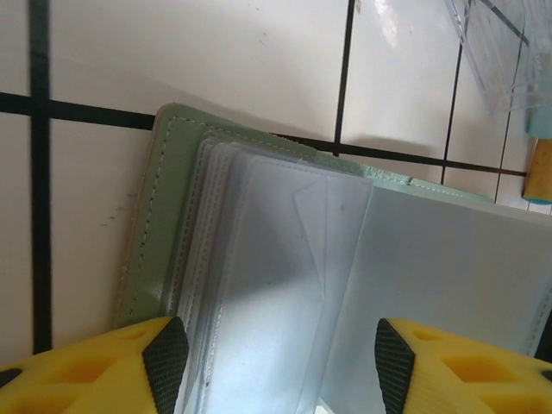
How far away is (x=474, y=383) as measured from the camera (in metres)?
0.059

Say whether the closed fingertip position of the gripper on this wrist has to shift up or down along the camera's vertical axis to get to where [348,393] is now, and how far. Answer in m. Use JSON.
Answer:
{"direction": "down", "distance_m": 0.042}

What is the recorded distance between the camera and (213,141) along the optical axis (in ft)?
0.325

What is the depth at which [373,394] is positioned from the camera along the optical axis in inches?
5.13

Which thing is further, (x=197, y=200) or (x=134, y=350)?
(x=197, y=200)

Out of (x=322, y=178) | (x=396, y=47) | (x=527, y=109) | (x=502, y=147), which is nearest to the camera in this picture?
(x=322, y=178)

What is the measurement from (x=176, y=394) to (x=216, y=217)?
0.160 feet

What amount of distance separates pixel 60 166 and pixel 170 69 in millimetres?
37

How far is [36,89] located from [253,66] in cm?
5.9

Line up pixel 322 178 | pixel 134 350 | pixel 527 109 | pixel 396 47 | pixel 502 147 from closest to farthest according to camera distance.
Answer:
pixel 134 350, pixel 322 178, pixel 396 47, pixel 502 147, pixel 527 109

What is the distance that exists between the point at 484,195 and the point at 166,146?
24.5 cm

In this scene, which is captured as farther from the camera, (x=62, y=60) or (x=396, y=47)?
(x=396, y=47)

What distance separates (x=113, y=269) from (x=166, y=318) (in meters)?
0.019

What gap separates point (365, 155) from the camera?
150 millimetres

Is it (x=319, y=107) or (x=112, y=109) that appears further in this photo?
(x=319, y=107)

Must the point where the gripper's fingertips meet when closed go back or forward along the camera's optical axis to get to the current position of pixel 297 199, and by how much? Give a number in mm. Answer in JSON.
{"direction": "forward", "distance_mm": 22}

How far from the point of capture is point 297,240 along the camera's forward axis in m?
0.119

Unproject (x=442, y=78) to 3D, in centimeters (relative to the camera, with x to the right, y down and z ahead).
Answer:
(9.1, -7.1, 18.4)

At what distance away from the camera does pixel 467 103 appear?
0.687 ft

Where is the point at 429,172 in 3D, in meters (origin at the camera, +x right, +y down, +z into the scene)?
(0.088, -0.021, 0.191)

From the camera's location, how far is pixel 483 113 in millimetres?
226

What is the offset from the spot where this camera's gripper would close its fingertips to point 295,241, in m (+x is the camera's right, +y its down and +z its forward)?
(0.006, -0.023, 0.024)

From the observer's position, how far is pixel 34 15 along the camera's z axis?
0.231ft

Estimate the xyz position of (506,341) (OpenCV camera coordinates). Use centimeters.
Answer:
(7.3, 4.1, 10.6)

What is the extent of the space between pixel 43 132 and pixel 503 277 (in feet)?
0.440

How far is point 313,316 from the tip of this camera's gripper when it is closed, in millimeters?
45

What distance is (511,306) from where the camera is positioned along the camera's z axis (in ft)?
0.348
